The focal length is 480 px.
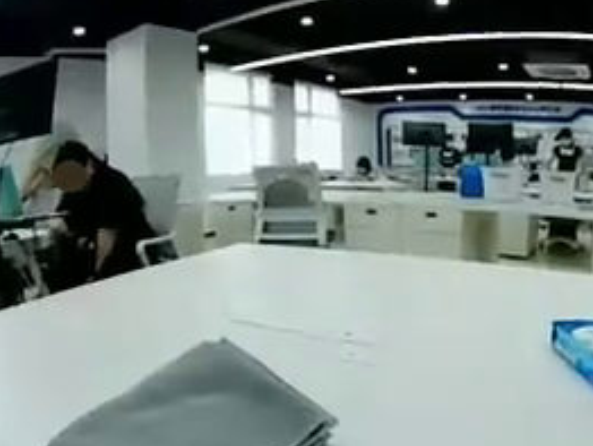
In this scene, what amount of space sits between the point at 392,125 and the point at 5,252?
5.36 metres

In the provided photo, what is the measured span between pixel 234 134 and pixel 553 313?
5277mm

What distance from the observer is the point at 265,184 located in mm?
3117

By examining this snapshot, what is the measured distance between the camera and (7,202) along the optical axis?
1.74 m

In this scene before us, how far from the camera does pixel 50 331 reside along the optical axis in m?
0.71

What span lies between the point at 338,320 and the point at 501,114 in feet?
19.61

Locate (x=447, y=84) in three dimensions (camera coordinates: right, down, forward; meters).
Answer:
(1.977, -1.901, 6.017)

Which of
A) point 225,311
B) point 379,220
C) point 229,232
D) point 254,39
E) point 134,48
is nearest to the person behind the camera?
point 225,311

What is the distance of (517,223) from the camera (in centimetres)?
440.0

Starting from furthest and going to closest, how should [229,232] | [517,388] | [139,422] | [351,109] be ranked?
[351,109] > [229,232] > [517,388] > [139,422]

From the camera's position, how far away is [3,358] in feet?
1.90

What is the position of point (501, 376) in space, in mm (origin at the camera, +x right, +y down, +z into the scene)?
(233, 171, 486)

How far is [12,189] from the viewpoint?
1.74 m

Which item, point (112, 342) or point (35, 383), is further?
point (112, 342)

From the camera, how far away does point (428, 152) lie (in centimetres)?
588.4

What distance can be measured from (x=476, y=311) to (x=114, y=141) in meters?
4.13

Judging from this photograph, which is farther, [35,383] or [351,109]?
[351,109]

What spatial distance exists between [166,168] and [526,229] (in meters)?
3.55

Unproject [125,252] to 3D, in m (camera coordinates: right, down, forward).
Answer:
(-0.852, 0.129, 2.273)

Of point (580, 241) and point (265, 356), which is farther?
point (580, 241)

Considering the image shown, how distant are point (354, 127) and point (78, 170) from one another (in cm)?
474.6

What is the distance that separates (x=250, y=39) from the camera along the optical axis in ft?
17.60

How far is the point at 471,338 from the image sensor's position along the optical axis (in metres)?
0.61
